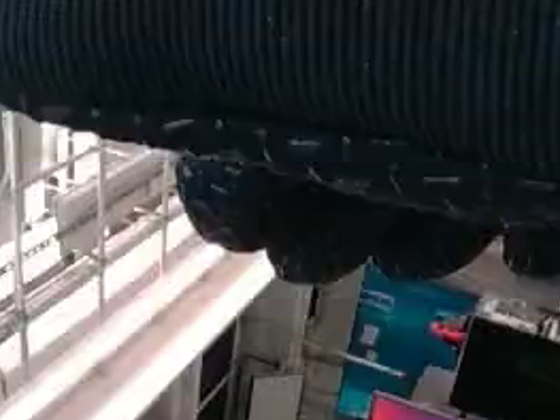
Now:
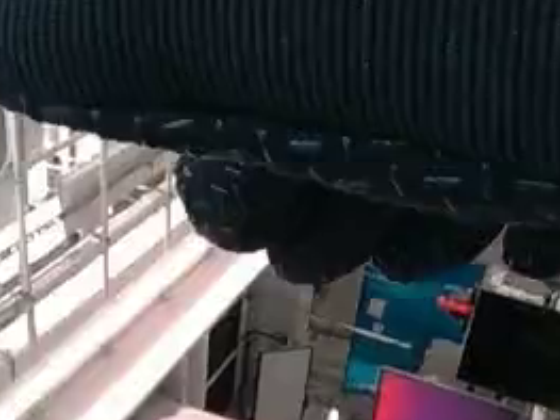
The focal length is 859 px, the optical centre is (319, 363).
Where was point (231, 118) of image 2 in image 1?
on the gripper
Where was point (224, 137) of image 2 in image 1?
on the gripper
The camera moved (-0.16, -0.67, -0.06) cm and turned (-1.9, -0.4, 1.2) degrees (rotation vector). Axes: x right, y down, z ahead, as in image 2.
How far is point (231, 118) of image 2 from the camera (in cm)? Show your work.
Match in image 1: it moves with the camera, so can't triangulate
Depth ≈ 7.7 cm
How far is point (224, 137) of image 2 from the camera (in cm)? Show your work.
Match in image 1: it moves with the camera, so can't triangulate
Depth ≈ 7.9 cm
